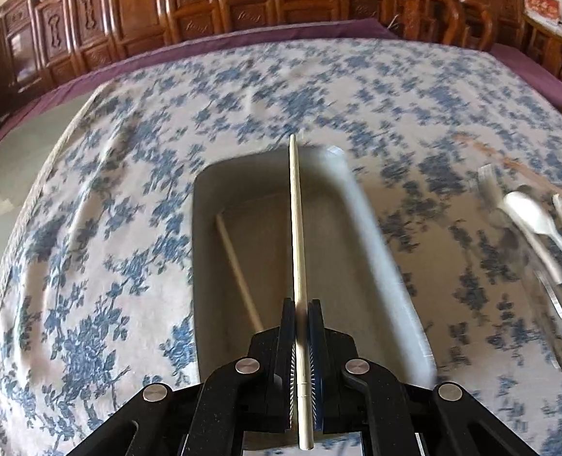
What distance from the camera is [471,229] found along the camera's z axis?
23.9cm

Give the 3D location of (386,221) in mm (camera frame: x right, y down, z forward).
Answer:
(93, -6, 253)

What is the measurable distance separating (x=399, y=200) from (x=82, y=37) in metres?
1.490

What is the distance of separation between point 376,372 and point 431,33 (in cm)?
99.5

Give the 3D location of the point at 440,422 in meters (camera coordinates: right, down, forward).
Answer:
(0.038, 0.048, 0.054)

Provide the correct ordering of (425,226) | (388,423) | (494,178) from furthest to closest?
(494,178), (425,226), (388,423)

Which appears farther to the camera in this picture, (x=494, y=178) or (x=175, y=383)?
(x=494, y=178)

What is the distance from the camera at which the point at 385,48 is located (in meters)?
0.523

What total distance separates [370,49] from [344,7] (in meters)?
0.714

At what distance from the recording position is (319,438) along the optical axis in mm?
155

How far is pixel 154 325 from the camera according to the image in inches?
8.38

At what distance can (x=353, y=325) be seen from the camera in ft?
0.662

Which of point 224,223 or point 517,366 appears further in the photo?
point 224,223

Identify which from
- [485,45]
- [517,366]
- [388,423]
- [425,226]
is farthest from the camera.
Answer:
[485,45]

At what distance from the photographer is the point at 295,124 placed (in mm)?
351

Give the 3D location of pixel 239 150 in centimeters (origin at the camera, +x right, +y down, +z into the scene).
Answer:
(-4.8, -8.9, 33.0)

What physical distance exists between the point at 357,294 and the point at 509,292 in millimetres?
140

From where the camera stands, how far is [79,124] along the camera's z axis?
17.23 inches

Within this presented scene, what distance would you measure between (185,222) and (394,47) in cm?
57.1

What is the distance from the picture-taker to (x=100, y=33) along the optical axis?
93.1cm

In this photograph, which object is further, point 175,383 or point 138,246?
point 138,246

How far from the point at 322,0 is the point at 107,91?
93.9cm

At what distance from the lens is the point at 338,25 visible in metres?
0.957
